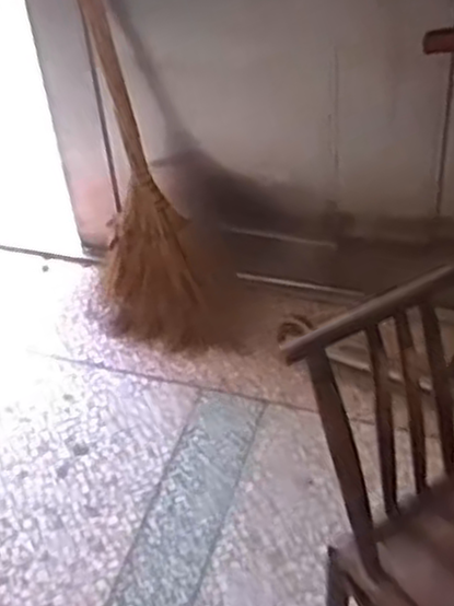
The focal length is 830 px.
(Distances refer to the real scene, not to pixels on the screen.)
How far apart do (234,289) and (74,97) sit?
0.63m

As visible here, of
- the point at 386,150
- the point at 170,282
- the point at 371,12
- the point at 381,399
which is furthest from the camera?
the point at 170,282

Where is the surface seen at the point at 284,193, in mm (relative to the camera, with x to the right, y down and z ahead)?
(143, -271, 2022)

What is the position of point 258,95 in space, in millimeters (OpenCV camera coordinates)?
(73, -479, 1879)

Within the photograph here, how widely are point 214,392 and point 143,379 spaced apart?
17.0 centimetres

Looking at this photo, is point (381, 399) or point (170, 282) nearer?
point (381, 399)

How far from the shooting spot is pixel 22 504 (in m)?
1.72

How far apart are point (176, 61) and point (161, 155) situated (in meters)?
0.26

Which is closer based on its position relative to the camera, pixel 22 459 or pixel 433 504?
pixel 433 504

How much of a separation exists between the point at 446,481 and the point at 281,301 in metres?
0.81

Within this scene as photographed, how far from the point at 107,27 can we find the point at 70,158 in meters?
0.43

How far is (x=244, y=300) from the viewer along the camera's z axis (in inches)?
83.28

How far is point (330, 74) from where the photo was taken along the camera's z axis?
173.7cm

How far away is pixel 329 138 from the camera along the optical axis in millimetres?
1846

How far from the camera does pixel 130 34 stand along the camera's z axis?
186.0cm

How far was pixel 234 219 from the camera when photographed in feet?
7.09

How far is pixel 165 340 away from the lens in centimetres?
198.0

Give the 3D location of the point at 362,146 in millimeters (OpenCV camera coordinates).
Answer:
(303, -350, 1814)

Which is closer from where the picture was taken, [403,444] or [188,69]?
[403,444]

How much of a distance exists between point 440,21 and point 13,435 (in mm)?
1230

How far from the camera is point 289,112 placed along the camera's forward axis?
1.86m

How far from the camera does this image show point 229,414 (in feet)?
5.97

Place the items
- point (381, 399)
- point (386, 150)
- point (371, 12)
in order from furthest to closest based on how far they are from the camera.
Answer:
point (386, 150) → point (371, 12) → point (381, 399)
